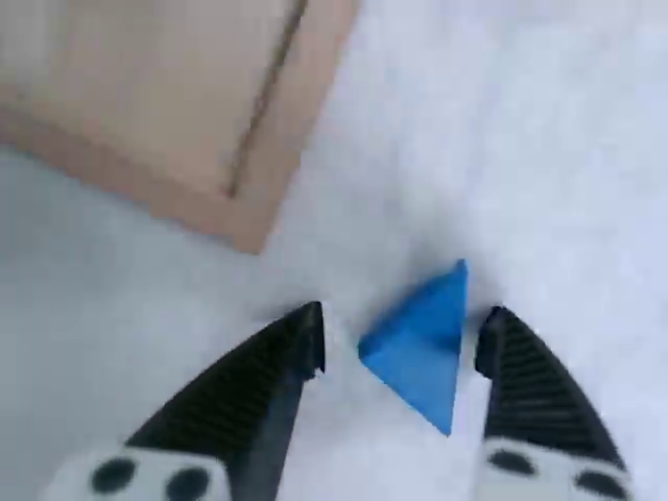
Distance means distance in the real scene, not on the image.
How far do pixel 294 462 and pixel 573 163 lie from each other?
0.357 feet

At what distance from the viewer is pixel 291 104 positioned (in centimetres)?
9.7

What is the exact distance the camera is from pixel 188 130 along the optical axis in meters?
0.10

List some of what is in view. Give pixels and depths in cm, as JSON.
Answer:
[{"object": "blue triangle", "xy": [423, 350], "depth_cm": 11.3}]

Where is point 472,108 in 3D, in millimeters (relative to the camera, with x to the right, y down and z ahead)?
(26, -30, 99)

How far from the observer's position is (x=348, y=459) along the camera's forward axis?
0.446 ft

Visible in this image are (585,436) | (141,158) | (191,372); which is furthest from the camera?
(191,372)

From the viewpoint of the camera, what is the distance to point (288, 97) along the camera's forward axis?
0.317 ft

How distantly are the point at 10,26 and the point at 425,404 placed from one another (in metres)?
0.13

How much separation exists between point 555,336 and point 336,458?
0.228ft

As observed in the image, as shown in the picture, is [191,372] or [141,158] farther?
[191,372]

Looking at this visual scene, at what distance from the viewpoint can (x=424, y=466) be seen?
0.14m

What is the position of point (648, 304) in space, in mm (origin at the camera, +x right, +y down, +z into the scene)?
(72, 13, 112)

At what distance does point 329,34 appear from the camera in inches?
3.64

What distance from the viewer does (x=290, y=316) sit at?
11.3 centimetres

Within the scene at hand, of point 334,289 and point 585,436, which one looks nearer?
point 585,436

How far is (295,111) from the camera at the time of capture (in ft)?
0.32

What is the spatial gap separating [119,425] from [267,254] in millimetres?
71
